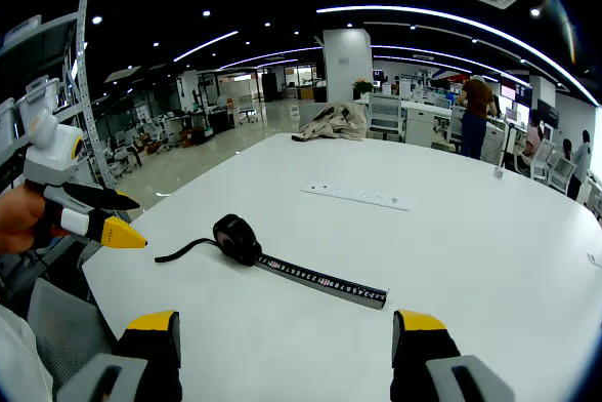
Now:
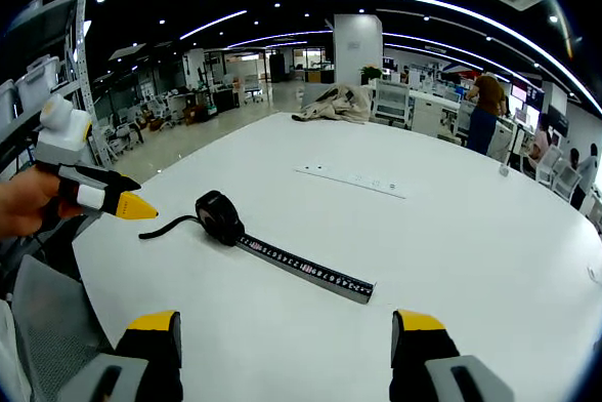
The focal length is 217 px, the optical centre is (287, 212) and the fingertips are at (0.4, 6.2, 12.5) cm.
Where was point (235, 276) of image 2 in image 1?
[253, 292]
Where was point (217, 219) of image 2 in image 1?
[236, 241]
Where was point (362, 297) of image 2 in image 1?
[377, 303]
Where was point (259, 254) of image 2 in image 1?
[277, 272]
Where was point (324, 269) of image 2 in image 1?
[340, 281]
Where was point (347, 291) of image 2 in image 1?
[363, 299]
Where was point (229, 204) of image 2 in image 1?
[247, 227]
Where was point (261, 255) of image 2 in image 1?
[279, 273]
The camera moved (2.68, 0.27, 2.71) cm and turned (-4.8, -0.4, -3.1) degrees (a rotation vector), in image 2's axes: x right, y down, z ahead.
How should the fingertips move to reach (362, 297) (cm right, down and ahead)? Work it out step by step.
Same point in image 1: (377, 303)
Lens distortion: too large to triangulate
Depth by eye: about 26.9 cm
Right of the camera: about 10.3 cm
Down from the camera: about 11.6 cm
From the fingertips = (right, down, depth) - fingertips = (10.3, 11.6, 26.9) - (0.4, 6.2, 12.5) = (9.9, 5.4, 14.4) cm
Between the fingers? no
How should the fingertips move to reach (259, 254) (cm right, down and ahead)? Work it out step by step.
Same point in image 1: (277, 272)
Lens distortion: small
Corrected for the turn = (277, 272) rotated by (4.8, 0.4, 3.1) degrees = (276, 252)
Disparity in x = 276 - 259 = 17 px
Pixels from centre = 276 - 287 = -11 px
Depth = (focal length * move right - pixels from centre * move ahead) / disparity = (217 * 2.68 - (-11) * 2.71) / 17 = (581.56 - (-29.81)) / 17 = 611.37 / 17 = 36.0 cm
Right of the camera: about -4.7 cm
Down from the camera: about 7.2 cm
From the fingertips = (right, down, depth) - fingertips = (-4.7, 7.2, 36.0) - (0.4, 6.2, 12.5) = (-5.1, 1.0, 23.5) cm
Between the fingers? no
